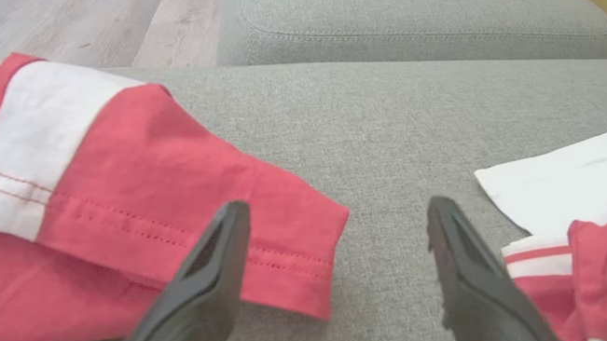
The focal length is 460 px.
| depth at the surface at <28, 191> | 6 in |
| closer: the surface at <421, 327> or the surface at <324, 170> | the surface at <421, 327> |
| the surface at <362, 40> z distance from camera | 21 in |
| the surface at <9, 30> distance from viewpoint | 54 in |
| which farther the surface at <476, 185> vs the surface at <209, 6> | the surface at <209, 6> |
